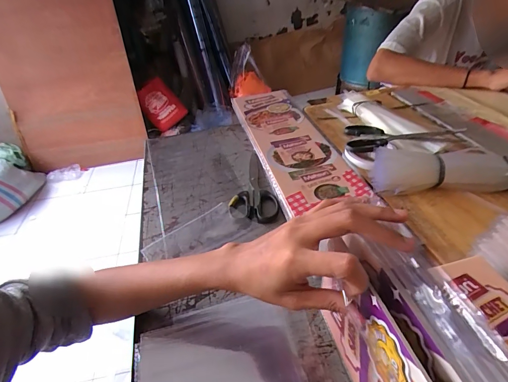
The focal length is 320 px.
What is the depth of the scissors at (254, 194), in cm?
54.9
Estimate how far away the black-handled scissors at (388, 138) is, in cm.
59.5
